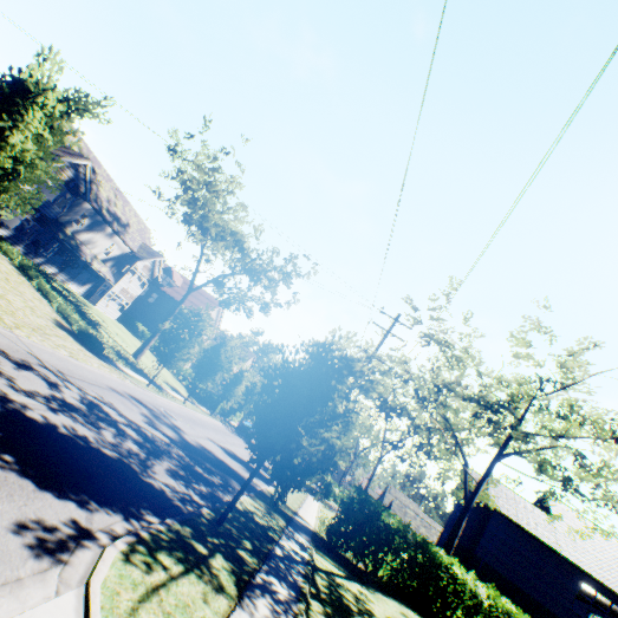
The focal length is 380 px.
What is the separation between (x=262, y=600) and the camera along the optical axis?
26.1 feet

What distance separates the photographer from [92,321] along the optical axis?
28.3 m

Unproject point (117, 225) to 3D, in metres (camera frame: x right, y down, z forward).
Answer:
(-19.45, -8.52, 37.04)

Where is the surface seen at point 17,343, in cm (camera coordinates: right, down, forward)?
(-969, 113, 1209)

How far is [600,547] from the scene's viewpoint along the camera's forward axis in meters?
30.0

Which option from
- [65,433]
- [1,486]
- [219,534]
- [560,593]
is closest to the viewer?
[1,486]

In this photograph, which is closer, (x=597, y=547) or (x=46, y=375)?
(x=46, y=375)

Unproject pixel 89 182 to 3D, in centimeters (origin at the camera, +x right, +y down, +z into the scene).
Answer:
(-1794, -1031, 2954)

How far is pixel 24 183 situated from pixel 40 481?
27.7ft

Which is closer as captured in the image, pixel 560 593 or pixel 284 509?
pixel 284 509

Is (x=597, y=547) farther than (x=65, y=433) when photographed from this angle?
Yes

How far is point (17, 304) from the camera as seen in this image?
56.6 ft

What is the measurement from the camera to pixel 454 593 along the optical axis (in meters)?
18.7

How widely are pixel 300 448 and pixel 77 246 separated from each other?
31833mm

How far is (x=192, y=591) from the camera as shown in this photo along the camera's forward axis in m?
6.27

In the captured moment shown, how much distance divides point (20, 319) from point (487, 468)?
78.4 feet

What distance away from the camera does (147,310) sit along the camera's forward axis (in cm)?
5213

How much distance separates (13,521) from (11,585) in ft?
3.58

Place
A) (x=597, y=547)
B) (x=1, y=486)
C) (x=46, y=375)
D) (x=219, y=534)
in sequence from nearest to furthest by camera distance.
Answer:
(x=1, y=486) → (x=219, y=534) → (x=46, y=375) → (x=597, y=547)

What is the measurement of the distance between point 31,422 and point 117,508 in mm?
2655

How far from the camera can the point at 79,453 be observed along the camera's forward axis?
26.7 ft

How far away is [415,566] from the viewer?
19.2 meters

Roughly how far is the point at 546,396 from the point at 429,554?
31.4ft
